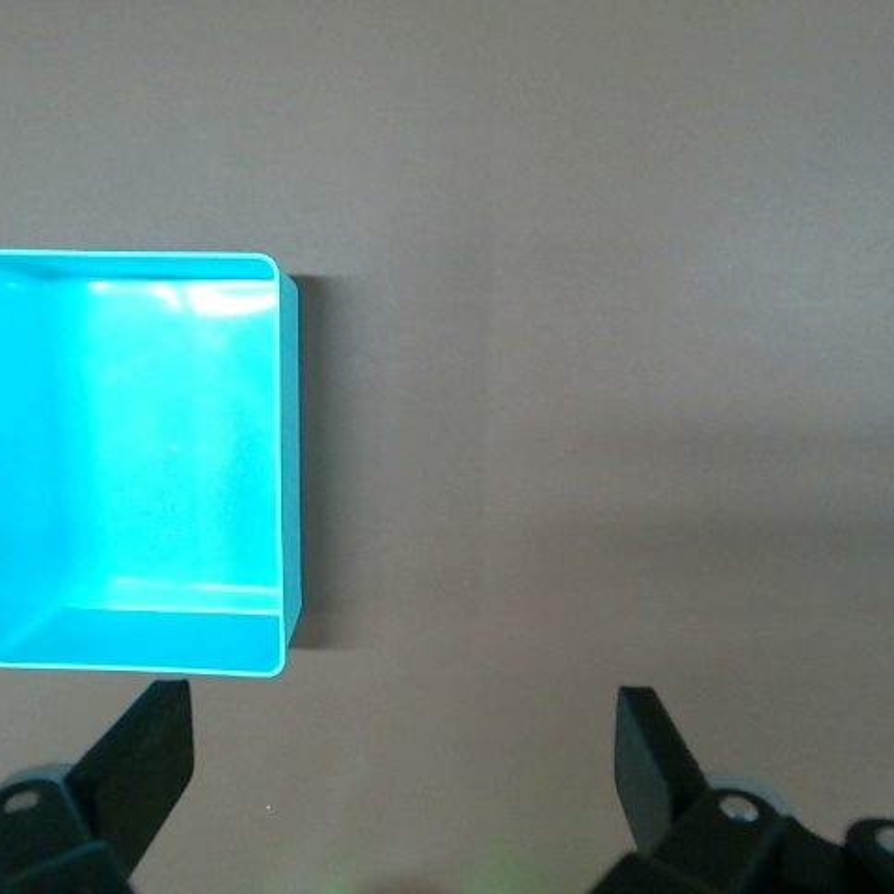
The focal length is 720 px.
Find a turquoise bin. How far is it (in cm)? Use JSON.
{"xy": [129, 377], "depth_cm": 62.3}
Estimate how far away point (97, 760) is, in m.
0.12
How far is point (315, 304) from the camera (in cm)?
61.1
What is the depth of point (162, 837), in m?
0.69
